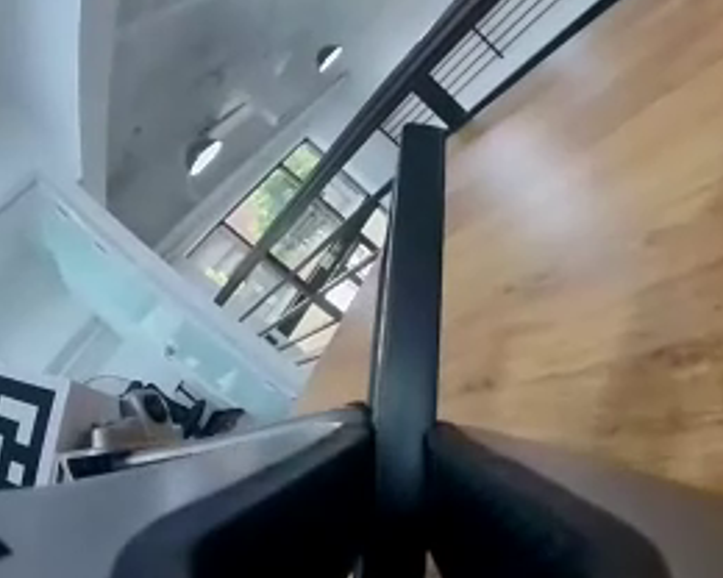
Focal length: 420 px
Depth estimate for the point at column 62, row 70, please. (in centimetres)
The depth is 164.5cm.
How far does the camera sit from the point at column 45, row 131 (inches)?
The depth is 87.8in.
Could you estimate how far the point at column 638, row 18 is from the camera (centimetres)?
It's roughly 45.1cm from the lens.
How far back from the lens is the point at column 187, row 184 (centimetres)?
Approximately 478.8cm.
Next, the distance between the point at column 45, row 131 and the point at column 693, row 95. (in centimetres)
About 313.2cm, straight-line.
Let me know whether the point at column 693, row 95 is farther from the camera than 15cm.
yes
